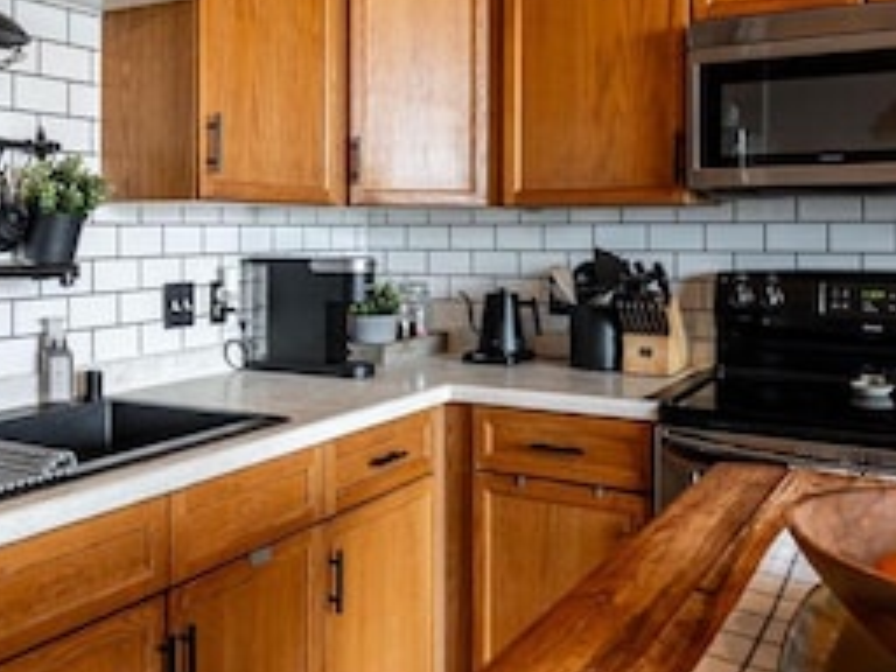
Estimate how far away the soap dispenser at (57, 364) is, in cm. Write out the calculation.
Endpoints: (57, 317), (58, 402)
Actual size ≈ 18.6 cm
Size in pixels = √((58 − 57)² + (402 − 317)²) = 85 px
Focal length ≈ 1060 px
Distance = focal length × actual size ÷ size in pixels = 1060 × 18.6 ÷ 85 = 232.0 cm
